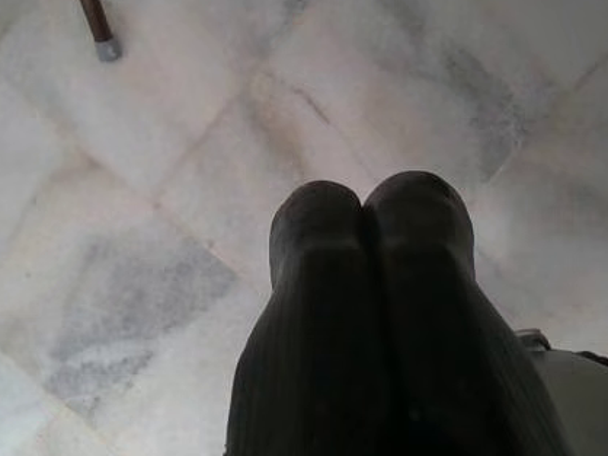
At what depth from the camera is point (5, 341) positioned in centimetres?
68.5

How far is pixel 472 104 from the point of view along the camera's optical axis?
0.60m

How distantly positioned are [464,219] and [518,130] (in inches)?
21.77

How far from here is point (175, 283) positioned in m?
0.65

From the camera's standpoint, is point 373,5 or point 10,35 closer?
point 373,5

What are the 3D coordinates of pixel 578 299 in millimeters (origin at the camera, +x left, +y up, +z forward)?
(-275, -71, 599)

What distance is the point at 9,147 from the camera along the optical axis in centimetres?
67.4

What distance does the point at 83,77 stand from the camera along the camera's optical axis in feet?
2.16

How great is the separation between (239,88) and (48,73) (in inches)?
8.57

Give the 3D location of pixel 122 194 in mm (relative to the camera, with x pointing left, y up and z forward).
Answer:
(196, 37, 657)

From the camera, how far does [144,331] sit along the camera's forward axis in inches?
25.98

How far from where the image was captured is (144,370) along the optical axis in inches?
26.08

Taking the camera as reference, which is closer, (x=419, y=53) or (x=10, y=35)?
(x=419, y=53)

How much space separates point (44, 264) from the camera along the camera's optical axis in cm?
67.4

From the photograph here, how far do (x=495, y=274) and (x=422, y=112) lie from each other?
18.0 cm

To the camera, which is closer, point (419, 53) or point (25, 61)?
point (419, 53)

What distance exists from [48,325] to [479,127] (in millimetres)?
510

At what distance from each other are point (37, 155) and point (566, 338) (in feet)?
1.95

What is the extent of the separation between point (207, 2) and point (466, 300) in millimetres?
635

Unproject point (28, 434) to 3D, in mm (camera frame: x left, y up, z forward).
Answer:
(303, -227, 685)

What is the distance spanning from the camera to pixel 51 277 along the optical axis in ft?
2.21
